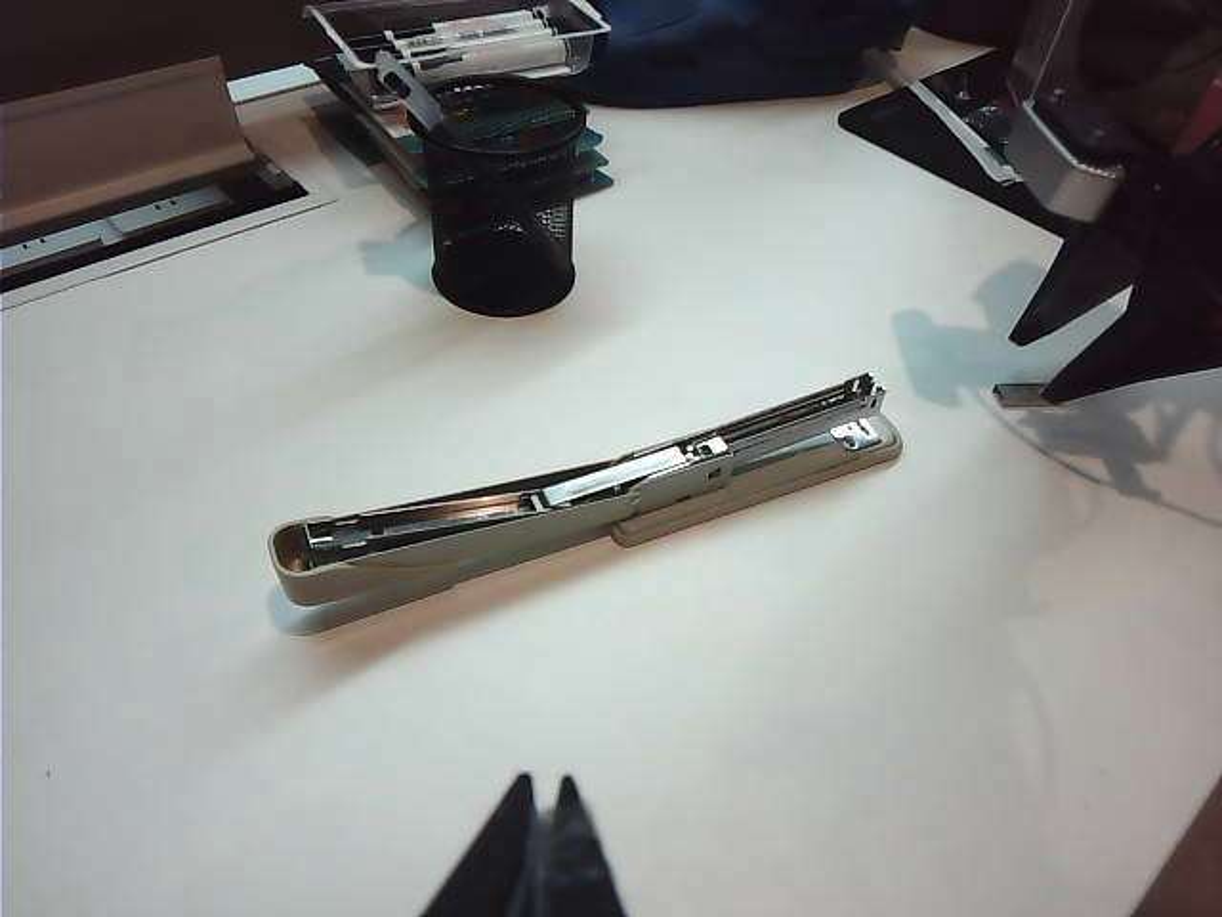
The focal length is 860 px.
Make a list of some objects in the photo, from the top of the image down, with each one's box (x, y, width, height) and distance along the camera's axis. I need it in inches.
dark blue bag: [567, 0, 355, 107]; 26.6 in
clear plastic tray: [304, 0, 305, 84]; 22.7 in
black mesh pen cup: [424, 76, 162, 241]; 17.4 in
beige long stapler: [269, 374, 632, 232]; 14.9 in

